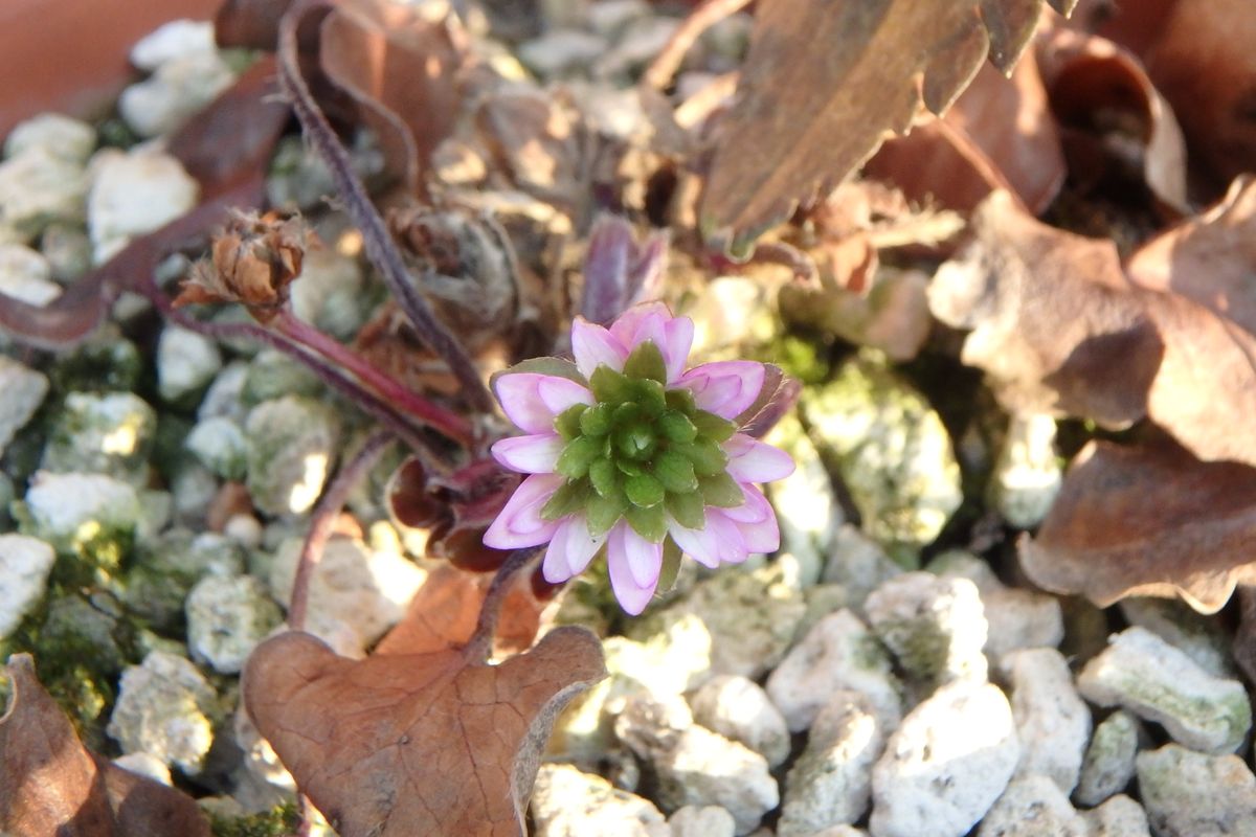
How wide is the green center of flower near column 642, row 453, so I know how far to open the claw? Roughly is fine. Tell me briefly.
Something like 10 mm.

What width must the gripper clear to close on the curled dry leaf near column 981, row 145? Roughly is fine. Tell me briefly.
14 mm, roughly.

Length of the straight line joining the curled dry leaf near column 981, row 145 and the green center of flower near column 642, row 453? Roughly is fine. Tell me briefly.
The distance is about 47 mm.

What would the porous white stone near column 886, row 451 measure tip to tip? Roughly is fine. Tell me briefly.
Estimated 13 mm.

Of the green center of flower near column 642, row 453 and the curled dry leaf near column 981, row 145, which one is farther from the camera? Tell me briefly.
Probably the curled dry leaf.

